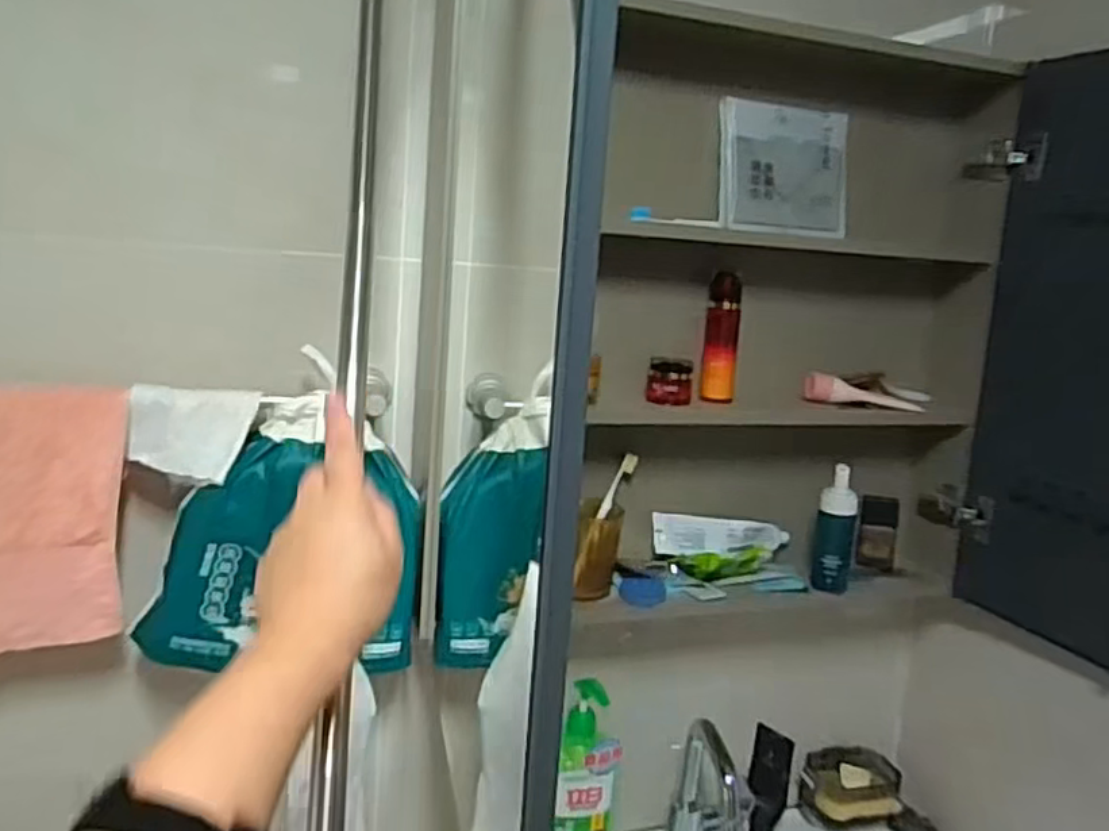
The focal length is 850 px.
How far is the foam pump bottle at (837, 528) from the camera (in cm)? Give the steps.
Edges: (843, 462), (827, 592)
Physical size ~ 16.9 cm
Size in pixels = sqrt((843 - 827)**2 + (592 - 462)**2) = 131 px
Depth = focal length * physical size / size in pixels = 850 * 16.9 / 131 = 109.7 cm
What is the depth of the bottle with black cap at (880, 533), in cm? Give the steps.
Edges: (881, 495), (873, 571)
Physical size ~ 10.8 cm
Size in pixels = sqrt((881 - 873)**2 + (571 - 495)**2) = 76 px
Depth = focal length * physical size / size in pixels = 850 * 10.8 / 76 = 120.8 cm
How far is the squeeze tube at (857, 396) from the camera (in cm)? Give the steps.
Edges: (802, 389), (926, 410)
Physical size ~ 16.7 cm
Size in pixels = sqrt((926 - 802)**2 + (410 - 389)**2) = 126 px
Depth = focal length * physical size / size in pixels = 850 * 16.7 / 126 = 112.7 cm
